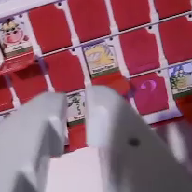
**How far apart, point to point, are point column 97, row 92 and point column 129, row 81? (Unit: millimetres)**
about 174 millimetres

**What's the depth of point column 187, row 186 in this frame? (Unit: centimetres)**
about 6.8 centimetres

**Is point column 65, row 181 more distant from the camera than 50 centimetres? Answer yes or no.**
no

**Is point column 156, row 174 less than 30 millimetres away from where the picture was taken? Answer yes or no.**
no

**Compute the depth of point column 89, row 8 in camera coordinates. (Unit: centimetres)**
about 24.0 centimetres

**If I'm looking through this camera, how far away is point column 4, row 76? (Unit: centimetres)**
about 25.4 centimetres

